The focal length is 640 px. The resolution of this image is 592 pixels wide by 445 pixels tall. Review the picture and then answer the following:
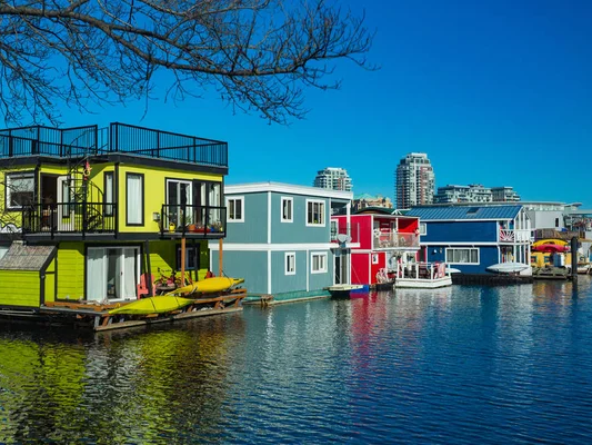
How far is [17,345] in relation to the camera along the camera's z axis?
2470 centimetres

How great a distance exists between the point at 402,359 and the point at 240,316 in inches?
499

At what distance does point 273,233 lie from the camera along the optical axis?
40.1 metres

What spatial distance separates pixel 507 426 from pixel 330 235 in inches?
1233

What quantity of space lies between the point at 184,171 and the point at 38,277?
904cm

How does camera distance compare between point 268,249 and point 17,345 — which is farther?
point 268,249

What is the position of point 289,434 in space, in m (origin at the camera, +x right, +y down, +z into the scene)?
(-0.15, 4.77, 14.45)

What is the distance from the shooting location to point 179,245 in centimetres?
3466

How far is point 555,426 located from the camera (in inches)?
598

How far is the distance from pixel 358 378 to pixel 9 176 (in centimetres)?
1990

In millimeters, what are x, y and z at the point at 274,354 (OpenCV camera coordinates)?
(-774, 4824, 23497)

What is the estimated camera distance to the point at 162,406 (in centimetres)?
1644

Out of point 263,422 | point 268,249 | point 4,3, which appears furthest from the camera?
point 268,249

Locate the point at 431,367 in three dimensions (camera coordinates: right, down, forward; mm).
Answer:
(4501, 4815, 21317)

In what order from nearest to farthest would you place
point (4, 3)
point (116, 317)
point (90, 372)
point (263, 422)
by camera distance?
point (4, 3), point (263, 422), point (90, 372), point (116, 317)

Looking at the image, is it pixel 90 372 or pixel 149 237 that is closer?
pixel 90 372

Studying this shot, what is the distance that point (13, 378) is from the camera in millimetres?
19151

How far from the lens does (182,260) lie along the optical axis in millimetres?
31882

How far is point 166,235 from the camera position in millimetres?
31597

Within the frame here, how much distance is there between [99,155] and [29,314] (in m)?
7.93

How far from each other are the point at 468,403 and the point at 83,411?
32.4ft

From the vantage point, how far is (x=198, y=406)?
648 inches

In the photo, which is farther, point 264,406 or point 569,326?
point 569,326
